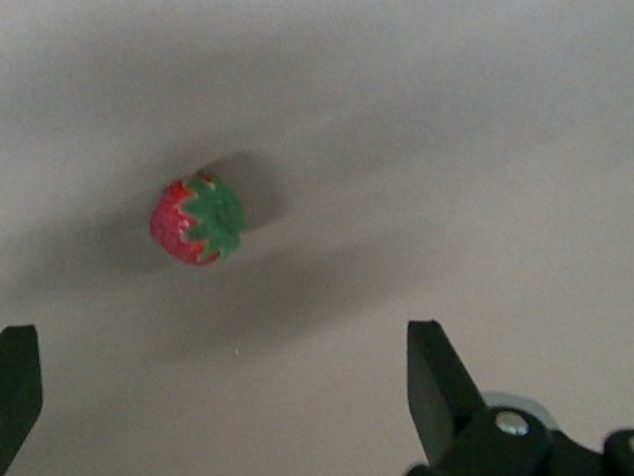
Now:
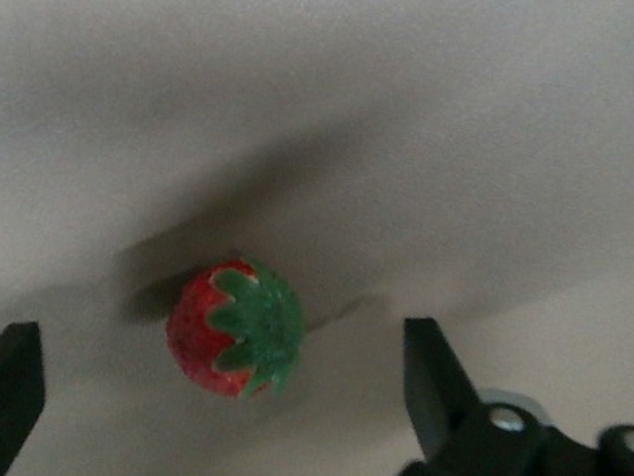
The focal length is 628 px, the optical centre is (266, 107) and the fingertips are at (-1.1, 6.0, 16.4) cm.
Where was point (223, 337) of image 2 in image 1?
[190, 220]
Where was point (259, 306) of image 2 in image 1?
[214, 202]
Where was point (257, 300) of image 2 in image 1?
[213, 198]
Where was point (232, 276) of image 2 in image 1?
[198, 182]
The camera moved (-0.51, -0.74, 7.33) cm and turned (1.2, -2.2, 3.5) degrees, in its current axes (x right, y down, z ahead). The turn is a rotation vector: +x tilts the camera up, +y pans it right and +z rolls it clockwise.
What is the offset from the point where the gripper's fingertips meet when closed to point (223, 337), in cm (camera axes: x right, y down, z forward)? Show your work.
Same point in image 1: (190, 220)
Lens distortion: small
Without the rotation = (190, 220) rotated by (-1.2, 2.2, -3.5) degrees = (222, 237)
Parallax in y = 237 − 337 = -100 px
Pixels from centre = 237 − 107 = 130 px
Depth = (focal length × move down − pixels from centre × move ahead) / parallax = (628 × (-0.74) − 130 × 7.33) / (-100) = (-464.72 − 952.9) / (-100) = -1417.62 / (-100) = 14.2 cm
Right of the camera = (x − centre x) × depth / focal length = (223 − 266) × 14.2 / 628 = -1.0 cm
Down from the camera = (y − centre y) × depth / focal length = (337 − 107) × 14.2 / 628 = 5.2 cm
From the fingertips = (right, down, depth) − fingertips = (-1.0, 5.2, 14.2) − (-1.1, 6.0, 16.4) = (0.1, -0.8, -2.2) cm
Between the fingers? maybe
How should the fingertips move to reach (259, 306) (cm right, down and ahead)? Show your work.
Same point in image 1: (214, 202)
Lens distortion: small
Without the rotation = (214, 202) rotated by (-1.2, 2.2, -3.5) degrees = (244, 218)
Parallax in y = 218 − 306 = -88 px
Pixels from centre = 218 − 107 = 111 px
Depth = (focal length × move down − pixels from centre × move ahead) / parallax = (628 × (-0.74) − 111 × 7.33) / (-88) = (-464.72 − 813.63) / (-88) = -1278.35 / (-88) = 14.5 cm
Right of the camera = (x − centre x) × depth / focal length = (259 − 266) × 14.5 / 628 = -0.2 cm
Down from the camera = (y − centre y) × depth / focal length = (306 − 107) × 14.5 / 628 = 4.6 cm
From the fingertips = (right, down, depth) − fingertips = (-0.2, 4.6, 14.5) − (-1.1, 6.0, 16.4) = (0.9, -1.4, -1.9) cm
Between the fingers? maybe
